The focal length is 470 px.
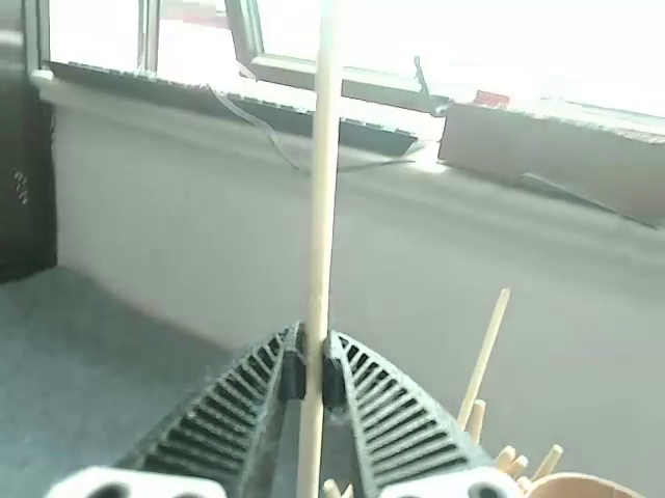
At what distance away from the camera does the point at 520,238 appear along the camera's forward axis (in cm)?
38.5

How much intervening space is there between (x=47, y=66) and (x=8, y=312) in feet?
1.036

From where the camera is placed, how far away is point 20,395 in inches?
18.06

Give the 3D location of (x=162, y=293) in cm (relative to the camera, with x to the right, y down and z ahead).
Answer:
(-24.1, 5.8, 62.2)

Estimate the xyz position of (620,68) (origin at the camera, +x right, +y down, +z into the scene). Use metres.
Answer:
(0.369, -0.242, 0.628)

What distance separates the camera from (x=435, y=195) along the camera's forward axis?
38.7cm

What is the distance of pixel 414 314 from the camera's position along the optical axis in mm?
454

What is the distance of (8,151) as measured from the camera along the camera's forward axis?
60.1cm

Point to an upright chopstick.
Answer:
(317,208)

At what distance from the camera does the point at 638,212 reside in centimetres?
32.8

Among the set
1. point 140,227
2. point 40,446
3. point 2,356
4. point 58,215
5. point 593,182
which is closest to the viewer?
point 593,182

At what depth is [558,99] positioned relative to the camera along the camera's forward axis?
68.3cm

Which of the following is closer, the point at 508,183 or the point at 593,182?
the point at 593,182

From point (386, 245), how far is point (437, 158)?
3.89 inches

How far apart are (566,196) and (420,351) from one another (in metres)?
0.201

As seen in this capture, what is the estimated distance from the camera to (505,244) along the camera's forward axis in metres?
0.393

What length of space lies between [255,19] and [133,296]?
528 mm

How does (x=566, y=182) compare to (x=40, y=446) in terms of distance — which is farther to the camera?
(x=40, y=446)
